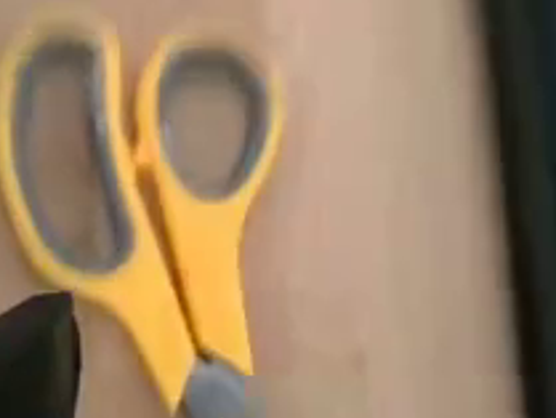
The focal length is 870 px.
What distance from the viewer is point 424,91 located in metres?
0.240

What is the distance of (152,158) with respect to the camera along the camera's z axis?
0.703 feet

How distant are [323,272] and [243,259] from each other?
0.021 m

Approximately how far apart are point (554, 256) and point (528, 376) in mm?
32

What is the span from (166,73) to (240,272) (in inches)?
2.15

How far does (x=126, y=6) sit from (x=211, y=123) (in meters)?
0.038

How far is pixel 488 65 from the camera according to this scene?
0.247 m

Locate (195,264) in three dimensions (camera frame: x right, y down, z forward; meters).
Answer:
(-0.020, 0.013, 0.209)

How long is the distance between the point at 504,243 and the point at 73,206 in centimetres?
11.5

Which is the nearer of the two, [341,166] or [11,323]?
[11,323]

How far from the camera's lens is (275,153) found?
22.3 cm

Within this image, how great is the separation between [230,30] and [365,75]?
39 millimetres

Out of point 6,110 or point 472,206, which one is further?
point 472,206

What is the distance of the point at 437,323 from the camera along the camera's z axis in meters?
0.227

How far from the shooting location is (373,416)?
0.217 meters

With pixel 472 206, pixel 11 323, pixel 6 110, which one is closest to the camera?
pixel 11 323

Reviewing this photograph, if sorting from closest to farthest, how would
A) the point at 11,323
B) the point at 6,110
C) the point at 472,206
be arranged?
1. the point at 11,323
2. the point at 6,110
3. the point at 472,206

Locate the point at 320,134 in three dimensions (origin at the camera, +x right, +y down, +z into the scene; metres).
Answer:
(0.011, -0.020, 0.229)

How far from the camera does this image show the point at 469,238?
0.768 ft

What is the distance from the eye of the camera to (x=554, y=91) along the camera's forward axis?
232 mm

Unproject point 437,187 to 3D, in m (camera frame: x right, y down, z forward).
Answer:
(0.043, -0.006, 0.235)

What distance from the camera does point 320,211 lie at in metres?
0.225
